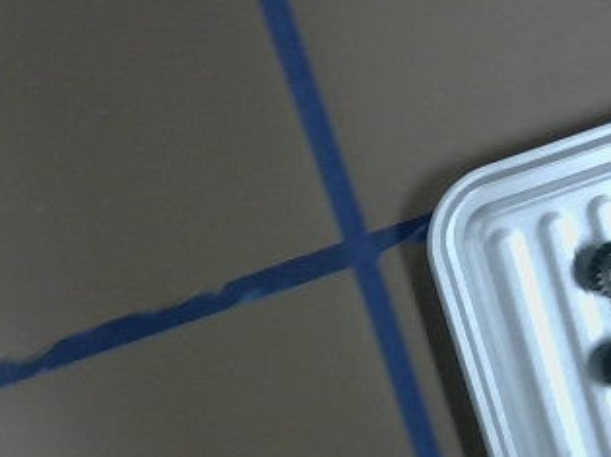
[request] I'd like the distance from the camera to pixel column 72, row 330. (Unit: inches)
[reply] 13.0 inches.
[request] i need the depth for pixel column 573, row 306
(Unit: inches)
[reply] 12.8 inches.
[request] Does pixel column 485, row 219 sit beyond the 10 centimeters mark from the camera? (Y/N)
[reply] Y.
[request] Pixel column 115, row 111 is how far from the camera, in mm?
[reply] 320 millimeters.
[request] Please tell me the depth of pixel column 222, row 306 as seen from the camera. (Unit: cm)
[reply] 32.9 centimeters.
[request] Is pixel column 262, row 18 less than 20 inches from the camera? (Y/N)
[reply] Y.
